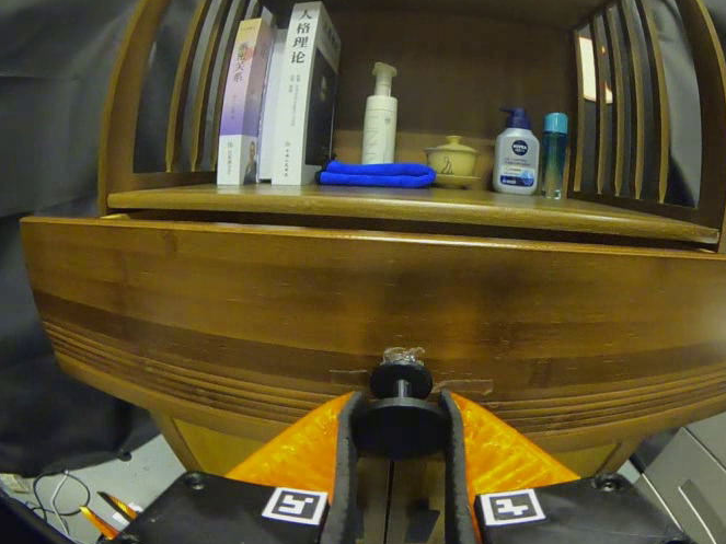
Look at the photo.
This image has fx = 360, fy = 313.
Along the viewing direction, how far away is point (x=412, y=142)? [cm] No need to be exact. Number only.
Answer: 53
Which is nearest the camera out of point (x=471, y=59) and point (x=146, y=281)?
Answer: point (x=146, y=281)
Tell me how far it is between point (x=324, y=437) and point (x=250, y=196). [cm] No need to be exact. Number only.
Answer: 20
